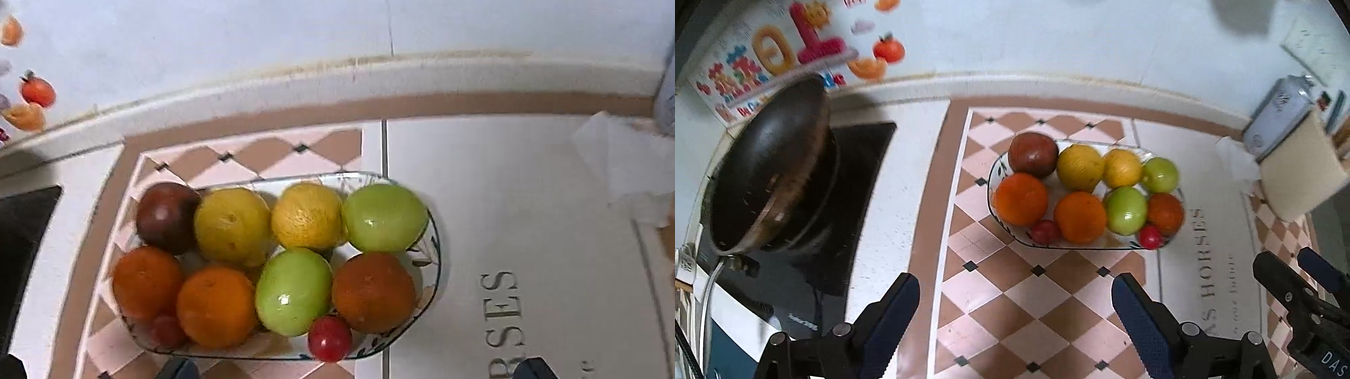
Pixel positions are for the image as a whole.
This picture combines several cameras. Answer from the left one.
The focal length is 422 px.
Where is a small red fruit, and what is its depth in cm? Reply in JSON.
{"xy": [331, 337], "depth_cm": 25.5}
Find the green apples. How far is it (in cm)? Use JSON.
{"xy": [293, 291], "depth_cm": 26.7}
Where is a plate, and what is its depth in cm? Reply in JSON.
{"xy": [436, 261], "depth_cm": 29.3}
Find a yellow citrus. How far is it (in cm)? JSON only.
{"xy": [234, 225], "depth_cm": 29.6}
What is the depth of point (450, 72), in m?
0.392
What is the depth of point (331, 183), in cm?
34.7
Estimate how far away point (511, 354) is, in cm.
27.8
